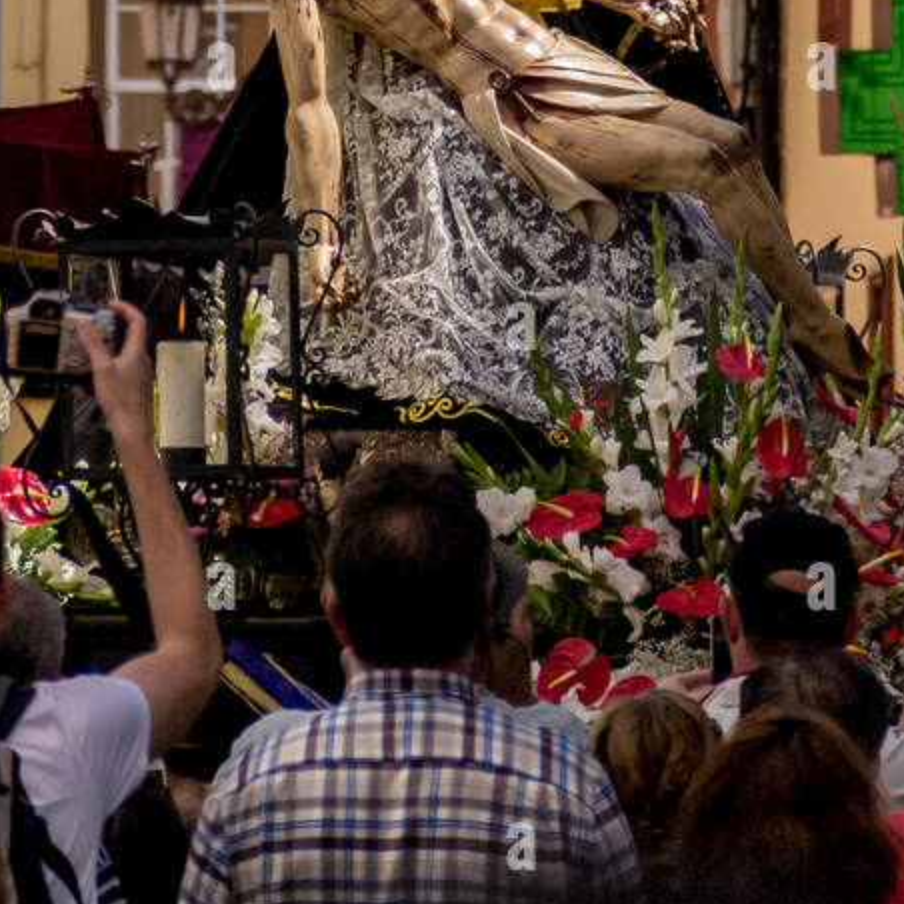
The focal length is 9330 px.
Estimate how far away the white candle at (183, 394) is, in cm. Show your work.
Edge pixels: (180, 340), (180, 451)
True span ≈ 21.7 cm
Apparent span = 451 - 340 = 111 px
Depth = focal length * true span / apparent span = 9330 * 21.7 / 111 = 1824.0 cm
